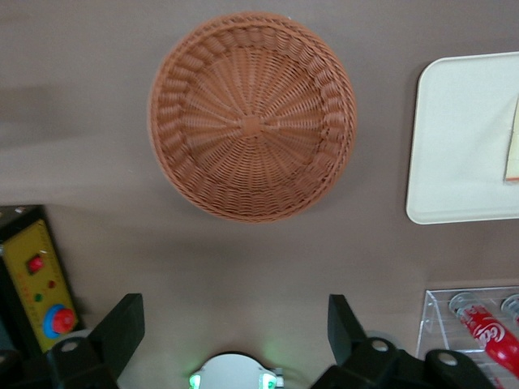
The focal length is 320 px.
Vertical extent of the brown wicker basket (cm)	6
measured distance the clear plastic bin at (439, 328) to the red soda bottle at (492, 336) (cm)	14
